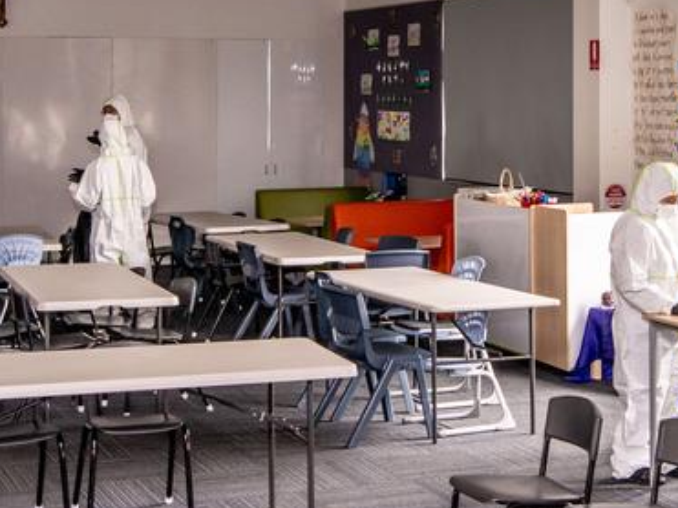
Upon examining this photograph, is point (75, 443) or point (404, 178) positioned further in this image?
point (404, 178)

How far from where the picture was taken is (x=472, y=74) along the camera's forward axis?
1248cm

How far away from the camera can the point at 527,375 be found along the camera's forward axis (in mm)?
9452

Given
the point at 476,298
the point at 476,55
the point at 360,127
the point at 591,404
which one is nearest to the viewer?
the point at 591,404

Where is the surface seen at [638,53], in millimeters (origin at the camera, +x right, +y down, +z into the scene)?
(2004, -1338, 10319)

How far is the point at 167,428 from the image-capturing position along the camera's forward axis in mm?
5989

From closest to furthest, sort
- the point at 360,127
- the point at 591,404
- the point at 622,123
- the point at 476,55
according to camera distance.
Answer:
the point at 591,404
the point at 622,123
the point at 476,55
the point at 360,127

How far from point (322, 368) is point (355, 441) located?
2.10m

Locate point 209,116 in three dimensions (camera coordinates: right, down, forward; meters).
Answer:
(-1.27, -1.35, 15.04)

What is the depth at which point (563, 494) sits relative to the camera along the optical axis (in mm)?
5196

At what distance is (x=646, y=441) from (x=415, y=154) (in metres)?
6.85

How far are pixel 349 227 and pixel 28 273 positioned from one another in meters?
3.55

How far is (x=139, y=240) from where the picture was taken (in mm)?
11014

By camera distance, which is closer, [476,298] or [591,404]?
[591,404]

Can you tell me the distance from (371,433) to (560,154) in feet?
13.1

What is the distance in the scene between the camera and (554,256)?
9.29 metres

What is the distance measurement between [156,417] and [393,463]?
5.11 feet

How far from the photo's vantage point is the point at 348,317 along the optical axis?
771 centimetres

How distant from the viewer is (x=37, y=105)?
1446 cm

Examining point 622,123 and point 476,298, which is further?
point 622,123

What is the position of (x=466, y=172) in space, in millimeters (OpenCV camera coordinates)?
(1052, -669, 12693)

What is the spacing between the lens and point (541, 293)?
9436mm

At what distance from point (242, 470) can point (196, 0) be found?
8420 mm
